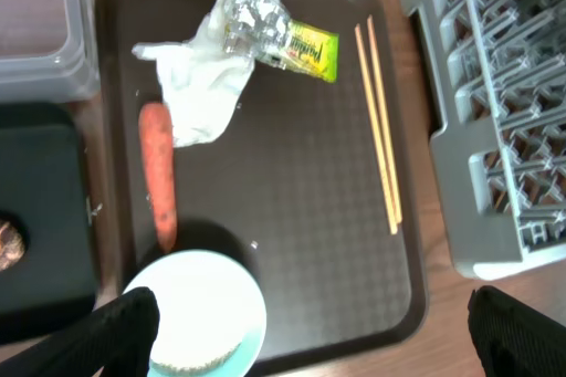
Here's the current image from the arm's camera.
[request] Which direction, right or left, gets the black tray at <21, 182> over to the white napkin at <203, 73>?
[reply] right
[request] In the frame, is the carrot at <154, 118> right or left of the jaws?
[reply] left
[request] Starting from the white napkin at <203, 73>, which way in the image do you go to reach the black tray at <21, 182>: up or down?
[reply] down
[request] Will the fingertips go beyond the carrot at <154, 118> if the gripper is pushed forward 0.4 m?
[reply] yes
